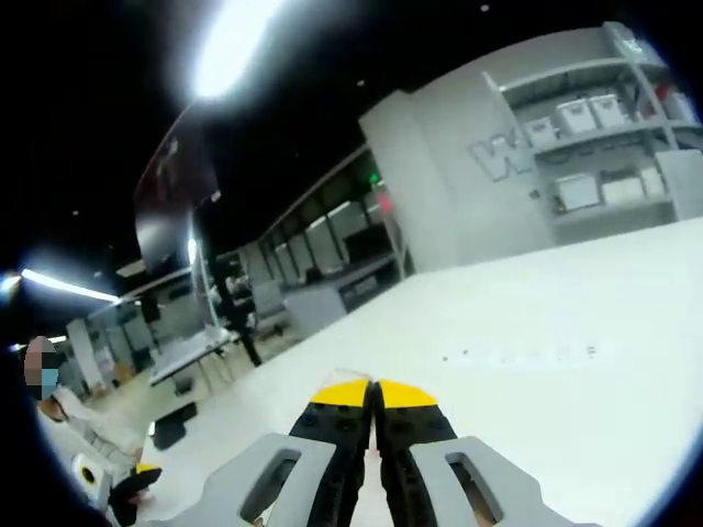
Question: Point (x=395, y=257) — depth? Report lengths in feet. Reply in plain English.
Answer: 10ft from the camera.

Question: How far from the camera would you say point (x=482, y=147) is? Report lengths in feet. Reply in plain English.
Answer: Somewhere near 8ft.

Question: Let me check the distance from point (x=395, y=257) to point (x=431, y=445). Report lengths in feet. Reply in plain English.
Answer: Around 10ft.

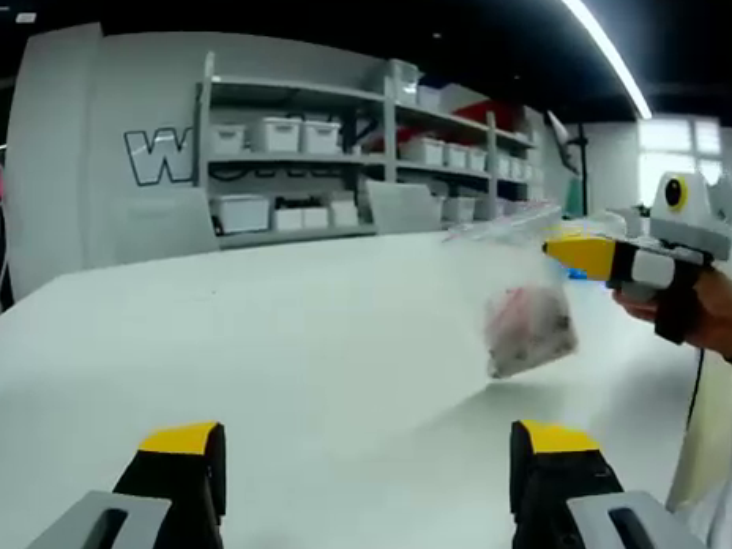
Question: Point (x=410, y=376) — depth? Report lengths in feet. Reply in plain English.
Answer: 1ft from the camera.

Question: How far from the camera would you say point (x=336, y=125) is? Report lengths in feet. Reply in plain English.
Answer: Somewhere near 9ft.

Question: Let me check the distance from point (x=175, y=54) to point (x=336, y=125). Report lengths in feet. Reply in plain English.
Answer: Around 6ft.

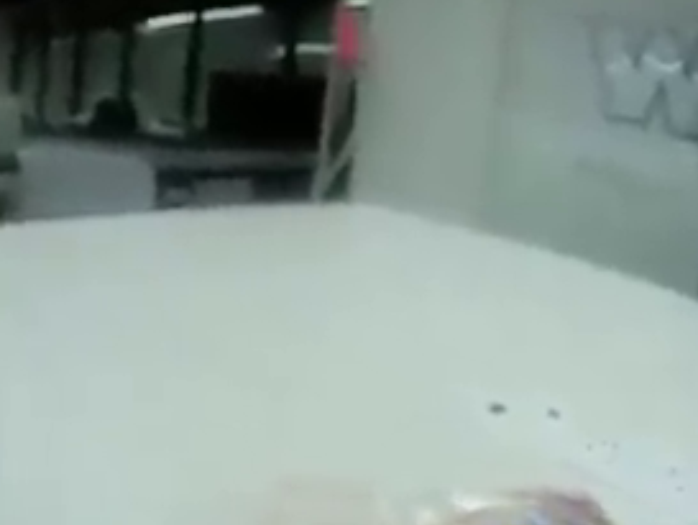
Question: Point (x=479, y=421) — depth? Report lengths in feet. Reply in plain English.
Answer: 1ft from the camera.

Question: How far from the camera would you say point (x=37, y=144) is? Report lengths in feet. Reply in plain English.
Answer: Somewhere near 8ft.

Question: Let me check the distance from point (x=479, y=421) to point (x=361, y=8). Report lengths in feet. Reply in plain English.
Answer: Around 10ft.

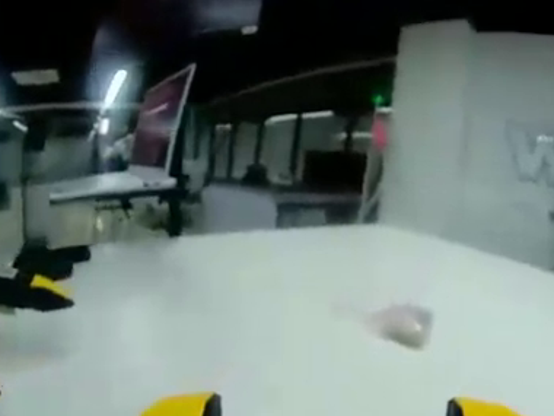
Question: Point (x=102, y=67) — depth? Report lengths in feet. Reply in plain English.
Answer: 2ft from the camera.

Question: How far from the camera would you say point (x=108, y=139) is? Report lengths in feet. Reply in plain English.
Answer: Somewhere near 13ft.

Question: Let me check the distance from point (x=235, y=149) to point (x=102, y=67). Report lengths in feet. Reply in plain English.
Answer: Around 14ft.

